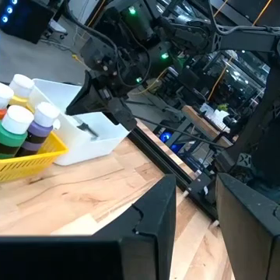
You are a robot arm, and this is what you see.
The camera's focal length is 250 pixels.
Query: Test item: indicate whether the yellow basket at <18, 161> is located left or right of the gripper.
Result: left
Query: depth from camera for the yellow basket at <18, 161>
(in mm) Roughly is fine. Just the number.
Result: 296
